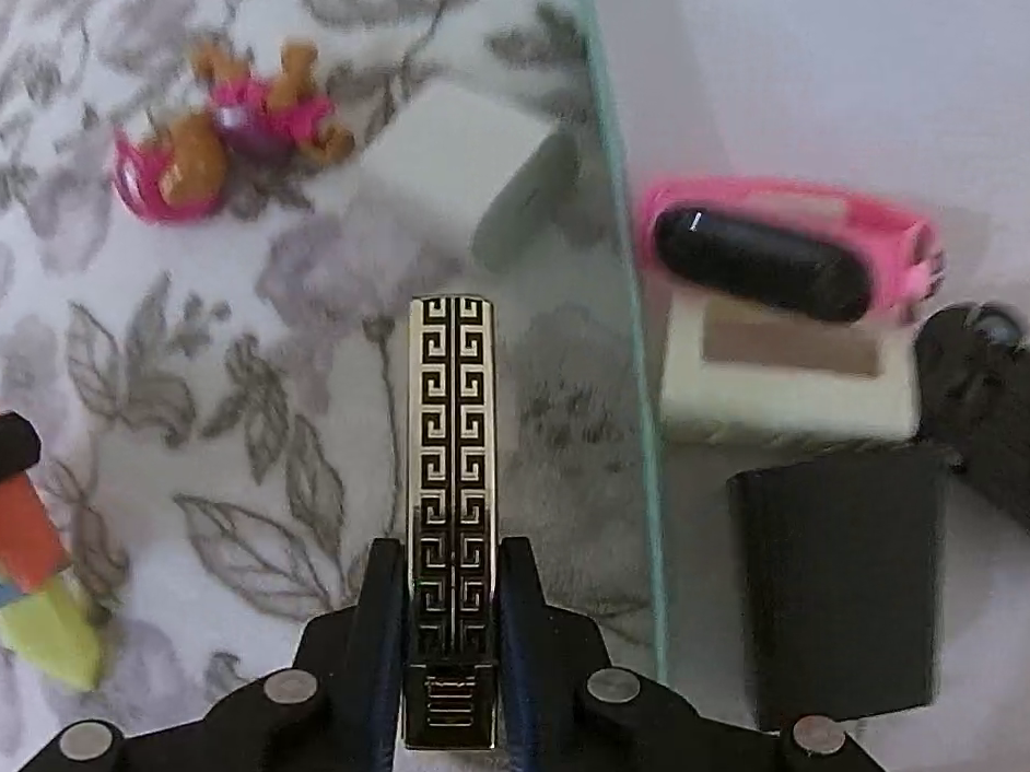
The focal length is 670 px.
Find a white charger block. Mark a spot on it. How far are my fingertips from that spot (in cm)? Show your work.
Where the fingertips would meet: pixel (447, 567), depth ≈ 12.9 cm
White charger block: pixel (486, 170), depth ≈ 15.7 cm
Forward = object depth - fingertip depth = 15.7 - 12.9 = 2.8 cm
Right of the fingertips ≈ 1.0 cm
Down from the fingertips ≈ -8.8 cm
Total distance = √(forward² + right² + down²) = √(2.8² + 1.0² + (-8.8)²) = 9.3 cm
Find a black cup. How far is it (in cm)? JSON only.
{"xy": [846, 585], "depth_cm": 10.2}
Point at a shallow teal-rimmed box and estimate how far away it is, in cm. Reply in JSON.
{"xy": [633, 290], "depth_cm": 13.3}
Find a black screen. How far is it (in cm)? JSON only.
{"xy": [770, 257], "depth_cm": 11.1}
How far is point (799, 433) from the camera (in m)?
0.114
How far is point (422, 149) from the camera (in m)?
0.166
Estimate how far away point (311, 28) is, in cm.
23.3
